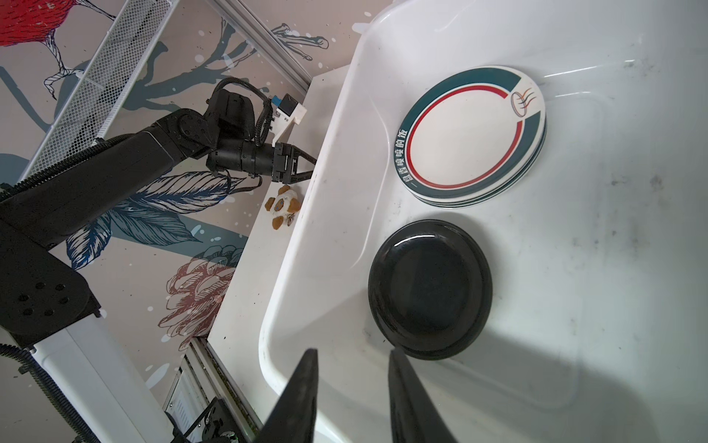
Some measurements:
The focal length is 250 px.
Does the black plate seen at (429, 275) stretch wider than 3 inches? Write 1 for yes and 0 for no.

1

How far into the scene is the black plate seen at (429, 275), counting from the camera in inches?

Approximately 12.2 inches.

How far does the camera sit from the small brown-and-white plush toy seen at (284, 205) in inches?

Approximately 20.7 inches.

